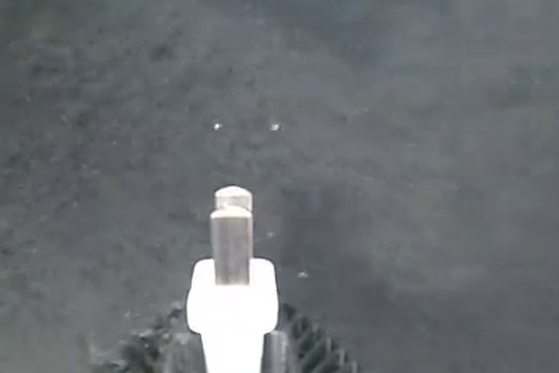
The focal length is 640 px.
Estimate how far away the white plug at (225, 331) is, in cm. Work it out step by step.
Real span: about 1.3 cm
Endpoints: (196, 331), (268, 331)
Span in the image = 268 - 196 = 72 px
Depth = focal length * real span / span in the image = 640 * 1.3 / 72 = 11.6 cm
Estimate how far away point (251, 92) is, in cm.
13.1
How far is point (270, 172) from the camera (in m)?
0.137
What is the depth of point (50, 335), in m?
0.146
